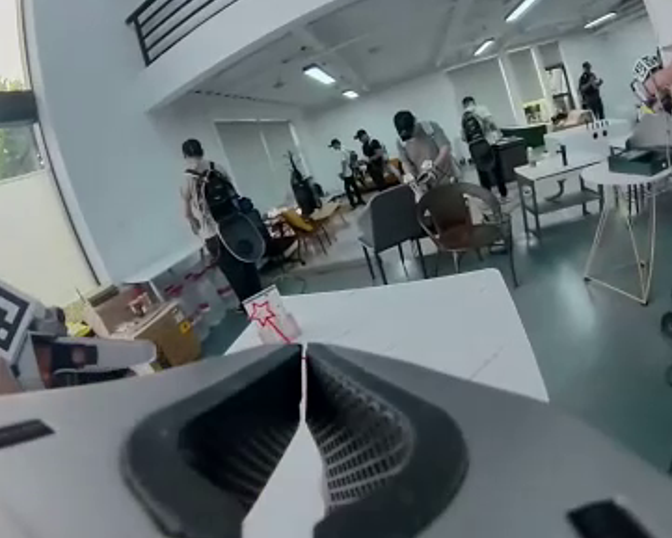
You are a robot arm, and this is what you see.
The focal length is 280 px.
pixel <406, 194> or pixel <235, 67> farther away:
pixel <235, 67>
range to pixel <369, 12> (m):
2.39
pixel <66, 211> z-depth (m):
1.97
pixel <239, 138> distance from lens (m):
4.17
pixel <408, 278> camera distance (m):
2.33
